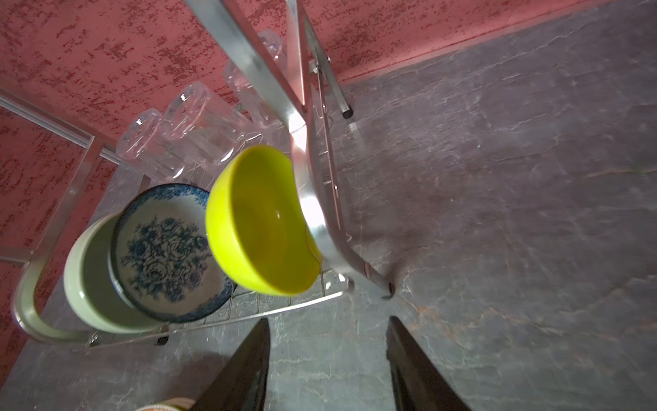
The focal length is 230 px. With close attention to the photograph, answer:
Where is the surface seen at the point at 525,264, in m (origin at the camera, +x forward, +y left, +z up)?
(0.186, -0.162, -0.049)

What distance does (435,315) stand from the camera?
7.80 inches

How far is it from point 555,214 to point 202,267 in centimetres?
33.4

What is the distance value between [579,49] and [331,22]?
27.5cm

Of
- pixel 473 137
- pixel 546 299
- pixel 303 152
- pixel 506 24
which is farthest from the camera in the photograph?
pixel 506 24

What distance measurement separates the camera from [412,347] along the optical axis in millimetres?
75

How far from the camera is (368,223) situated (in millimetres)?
257

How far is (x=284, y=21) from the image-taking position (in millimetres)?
320

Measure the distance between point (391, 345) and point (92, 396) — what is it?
0.485 metres

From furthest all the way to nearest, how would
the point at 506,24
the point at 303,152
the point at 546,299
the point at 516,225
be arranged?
the point at 506,24
the point at 516,225
the point at 546,299
the point at 303,152

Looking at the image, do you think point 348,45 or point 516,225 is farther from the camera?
point 348,45

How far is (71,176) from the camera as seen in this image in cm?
60.0

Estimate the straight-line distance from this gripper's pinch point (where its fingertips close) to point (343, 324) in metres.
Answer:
0.149

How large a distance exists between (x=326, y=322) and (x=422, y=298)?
0.315 ft

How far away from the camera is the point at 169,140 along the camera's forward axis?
9.50 inches

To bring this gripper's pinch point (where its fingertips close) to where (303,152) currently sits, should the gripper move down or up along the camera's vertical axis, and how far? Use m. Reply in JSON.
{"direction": "up", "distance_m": 0.074}

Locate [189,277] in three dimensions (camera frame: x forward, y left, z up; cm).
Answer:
(24.0, 14.0, -7.5)

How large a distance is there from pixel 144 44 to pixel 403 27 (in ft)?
1.325

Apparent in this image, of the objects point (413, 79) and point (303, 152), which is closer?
point (303, 152)

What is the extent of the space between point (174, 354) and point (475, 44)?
533mm

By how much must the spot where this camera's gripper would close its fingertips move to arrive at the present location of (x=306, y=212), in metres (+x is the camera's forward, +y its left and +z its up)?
(0.023, 0.008, 0.045)

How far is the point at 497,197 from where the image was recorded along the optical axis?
0.699 ft

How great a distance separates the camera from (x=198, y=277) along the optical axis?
245 mm

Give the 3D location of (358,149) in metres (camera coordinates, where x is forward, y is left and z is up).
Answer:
(0.304, -0.044, 0.063)

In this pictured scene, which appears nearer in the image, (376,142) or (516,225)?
(516,225)

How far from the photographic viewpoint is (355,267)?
0.454 ft

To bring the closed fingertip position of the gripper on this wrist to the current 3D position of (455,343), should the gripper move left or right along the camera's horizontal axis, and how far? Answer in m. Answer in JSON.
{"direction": "right", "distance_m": 0.106}
